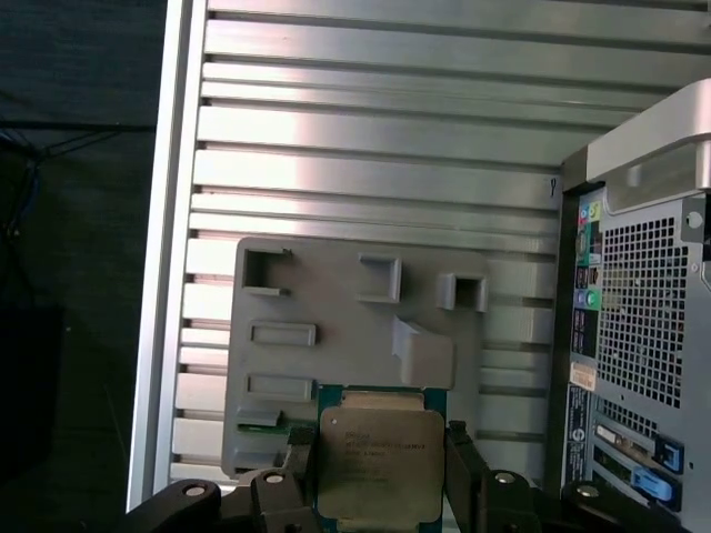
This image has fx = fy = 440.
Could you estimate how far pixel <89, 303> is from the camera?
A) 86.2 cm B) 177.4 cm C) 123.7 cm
C
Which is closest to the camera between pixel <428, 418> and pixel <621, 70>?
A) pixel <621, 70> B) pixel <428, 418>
B
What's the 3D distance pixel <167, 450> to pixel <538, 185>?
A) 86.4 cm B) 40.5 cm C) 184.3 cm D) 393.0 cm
B
